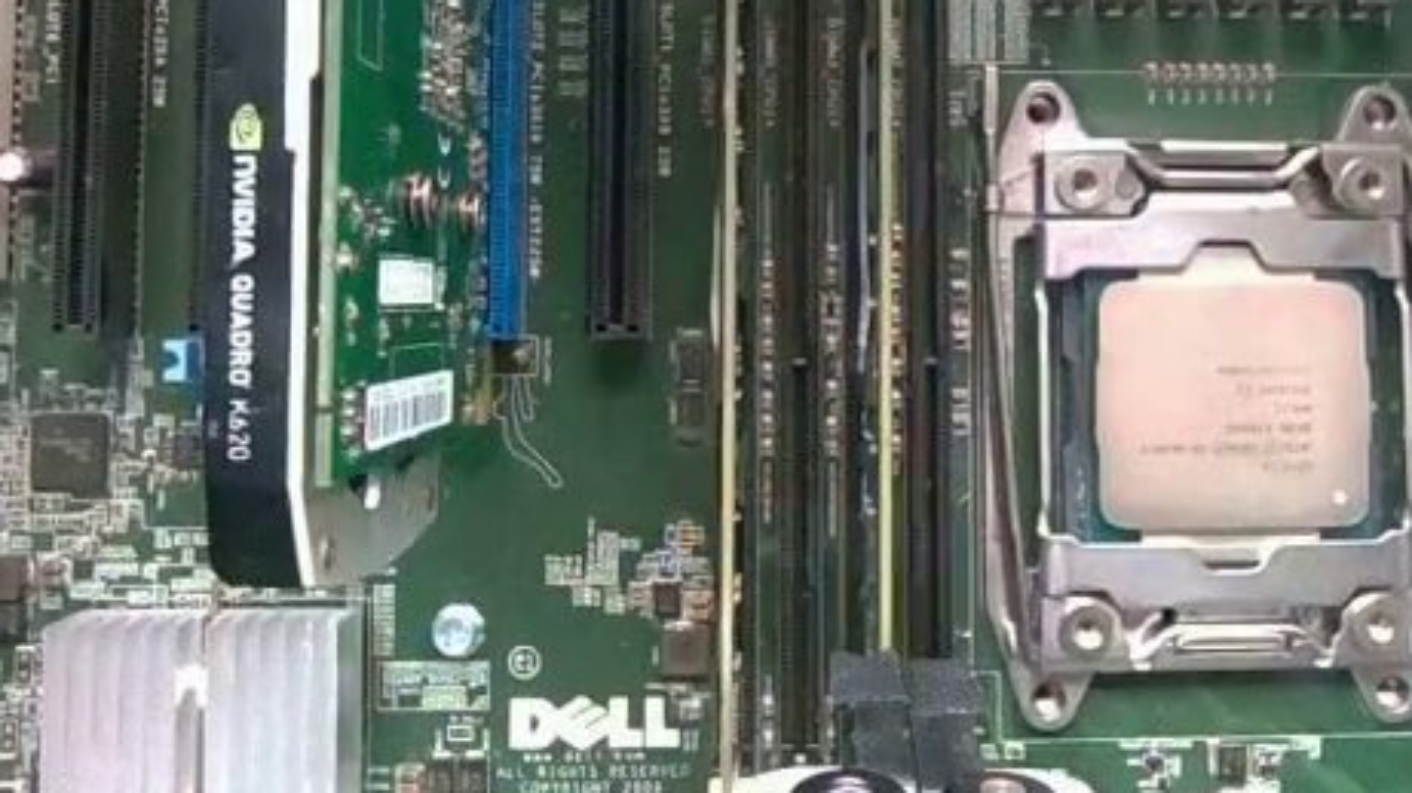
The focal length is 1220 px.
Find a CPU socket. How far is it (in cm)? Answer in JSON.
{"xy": [1229, 396], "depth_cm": 19.0}
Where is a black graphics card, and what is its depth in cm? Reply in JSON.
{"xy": [258, 172], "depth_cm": 12.4}
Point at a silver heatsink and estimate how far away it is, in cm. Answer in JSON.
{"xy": [191, 736], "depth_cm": 17.8}
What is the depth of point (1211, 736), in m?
0.193
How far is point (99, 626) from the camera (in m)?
0.178
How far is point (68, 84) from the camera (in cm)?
18.6
